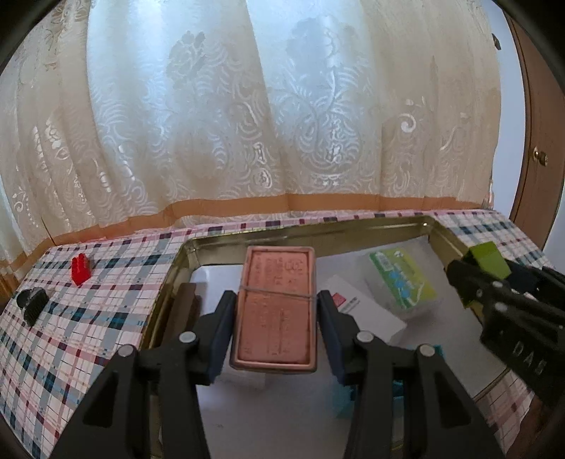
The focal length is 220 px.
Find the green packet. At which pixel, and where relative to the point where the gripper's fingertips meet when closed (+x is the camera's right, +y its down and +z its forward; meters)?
(403, 282), offset (0.109, 0.001, 0.030)

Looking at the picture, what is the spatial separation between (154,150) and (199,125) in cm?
8.9

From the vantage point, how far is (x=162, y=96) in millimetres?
239

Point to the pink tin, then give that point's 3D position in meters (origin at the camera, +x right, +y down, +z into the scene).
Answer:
[275,307], at (0.000, 0.034, 0.108)

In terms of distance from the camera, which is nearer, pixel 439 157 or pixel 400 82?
pixel 400 82

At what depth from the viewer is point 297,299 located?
0.110 m

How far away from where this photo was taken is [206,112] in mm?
240

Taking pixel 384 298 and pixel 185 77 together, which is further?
pixel 185 77

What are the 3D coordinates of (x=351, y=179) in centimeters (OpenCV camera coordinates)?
(11.3, -9.3, 30.4)

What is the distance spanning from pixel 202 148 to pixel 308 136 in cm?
15.0

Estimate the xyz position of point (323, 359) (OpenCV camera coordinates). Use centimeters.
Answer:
(3.5, 8.8, 14.1)

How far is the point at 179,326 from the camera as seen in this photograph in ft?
0.470

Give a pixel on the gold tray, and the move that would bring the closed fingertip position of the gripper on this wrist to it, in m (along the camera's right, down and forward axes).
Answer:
(447, 244), offset (0.194, -0.032, 0.058)

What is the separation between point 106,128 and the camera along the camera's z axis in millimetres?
207

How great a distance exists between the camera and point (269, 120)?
249 millimetres

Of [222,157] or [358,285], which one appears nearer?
[358,285]

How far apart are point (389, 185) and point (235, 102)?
10.36 inches

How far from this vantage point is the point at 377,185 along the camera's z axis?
12.16 inches

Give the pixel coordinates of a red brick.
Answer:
[80,270]

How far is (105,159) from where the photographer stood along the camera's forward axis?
24.5cm

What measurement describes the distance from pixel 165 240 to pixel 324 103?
30.3 cm
